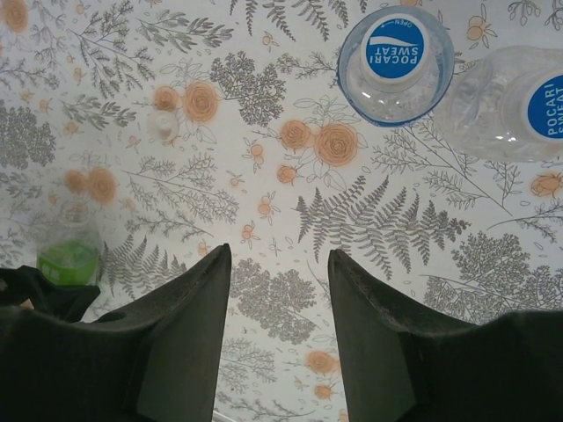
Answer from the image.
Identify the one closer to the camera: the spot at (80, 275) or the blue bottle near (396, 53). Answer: the blue bottle near (396, 53)
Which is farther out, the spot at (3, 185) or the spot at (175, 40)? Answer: the spot at (3, 185)
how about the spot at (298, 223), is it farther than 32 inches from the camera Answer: no
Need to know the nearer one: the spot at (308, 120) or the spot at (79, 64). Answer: the spot at (308, 120)
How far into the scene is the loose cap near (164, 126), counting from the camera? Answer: 14.8 inches
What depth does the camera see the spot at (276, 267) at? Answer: 14.7 inches
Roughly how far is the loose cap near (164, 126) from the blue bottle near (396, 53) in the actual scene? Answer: 11.3 inches
